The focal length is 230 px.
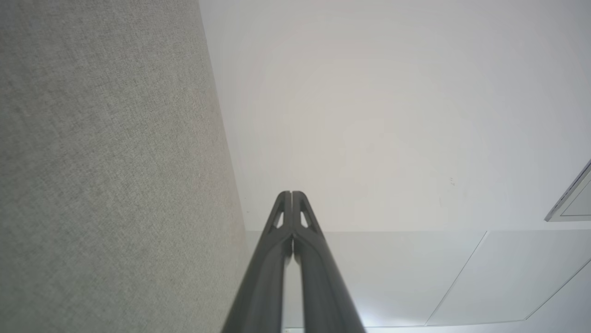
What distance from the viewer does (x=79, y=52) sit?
12.7cm

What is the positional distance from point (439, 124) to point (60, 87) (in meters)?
0.671

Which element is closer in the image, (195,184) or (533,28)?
(195,184)

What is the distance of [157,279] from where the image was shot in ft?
0.656

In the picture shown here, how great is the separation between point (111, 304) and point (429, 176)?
0.715 m

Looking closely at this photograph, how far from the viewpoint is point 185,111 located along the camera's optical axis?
250 millimetres

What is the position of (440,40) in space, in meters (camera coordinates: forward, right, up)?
(0.470, 0.312, 0.296)

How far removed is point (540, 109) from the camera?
525 millimetres

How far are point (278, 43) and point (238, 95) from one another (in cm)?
15.2

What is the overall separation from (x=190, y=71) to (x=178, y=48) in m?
0.032

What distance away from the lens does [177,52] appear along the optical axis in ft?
0.771

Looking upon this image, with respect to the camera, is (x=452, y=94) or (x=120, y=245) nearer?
(x=120, y=245)

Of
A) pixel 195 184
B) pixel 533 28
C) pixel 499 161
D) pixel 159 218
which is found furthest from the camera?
pixel 499 161

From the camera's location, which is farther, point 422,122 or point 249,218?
point 249,218

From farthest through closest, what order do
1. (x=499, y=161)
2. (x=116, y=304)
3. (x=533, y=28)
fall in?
(x=499, y=161) > (x=533, y=28) > (x=116, y=304)

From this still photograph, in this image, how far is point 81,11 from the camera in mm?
127

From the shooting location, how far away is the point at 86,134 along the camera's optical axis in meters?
0.134

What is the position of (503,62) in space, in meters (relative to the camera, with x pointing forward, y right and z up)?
(0.481, 0.466, 0.259)

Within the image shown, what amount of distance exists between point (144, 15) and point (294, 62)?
0.372 m

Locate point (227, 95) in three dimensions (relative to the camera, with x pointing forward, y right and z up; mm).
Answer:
(569, -172, 206)

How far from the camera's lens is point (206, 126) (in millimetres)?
309

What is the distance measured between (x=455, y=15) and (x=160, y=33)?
555mm

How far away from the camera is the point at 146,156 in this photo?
187mm
